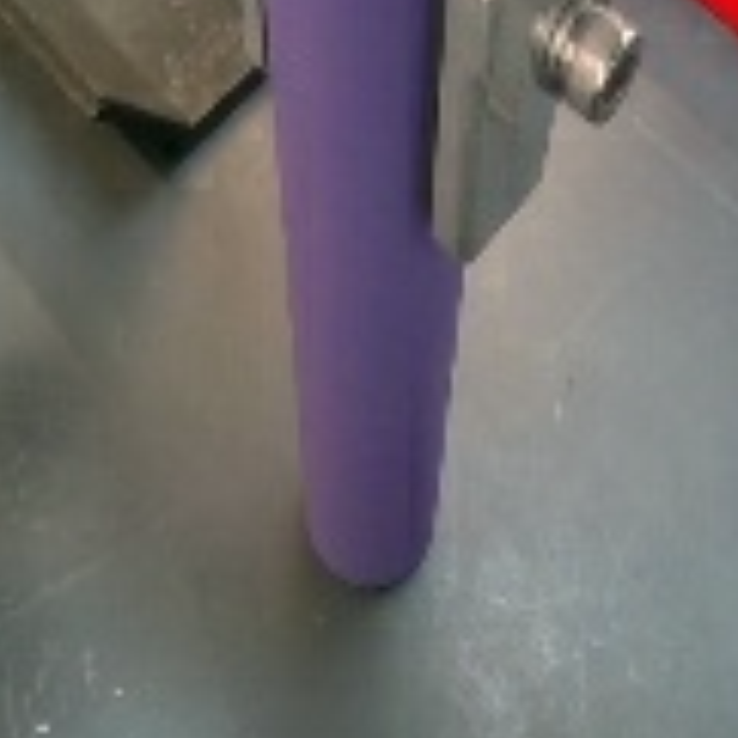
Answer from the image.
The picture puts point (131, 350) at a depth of 253 mm.
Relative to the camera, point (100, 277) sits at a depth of 261 mm.
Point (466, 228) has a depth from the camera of 136 mm.
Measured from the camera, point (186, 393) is 248 mm away.
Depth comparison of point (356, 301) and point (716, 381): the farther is point (716, 381).
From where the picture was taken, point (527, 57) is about 114 mm away.
